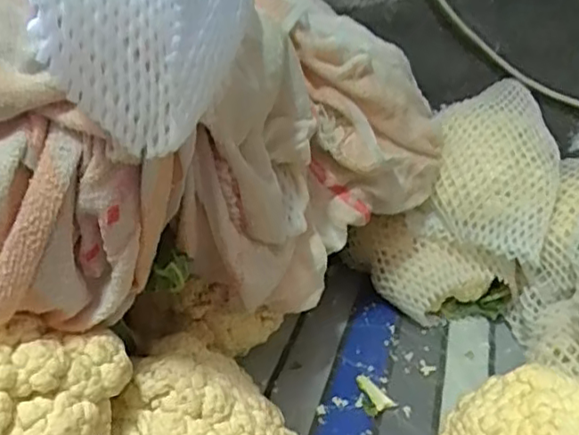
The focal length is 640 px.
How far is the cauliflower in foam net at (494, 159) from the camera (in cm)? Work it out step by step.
Edge pixels: (509, 78), (508, 259)
True size ≈ 21.4 cm
Apparent size = sqrt((509 - 508)^2 + (259 - 78)^2) = 181 px
Depth = focal length * true size / apparent size = 640 * 21.4 / 181 = 75.7 cm
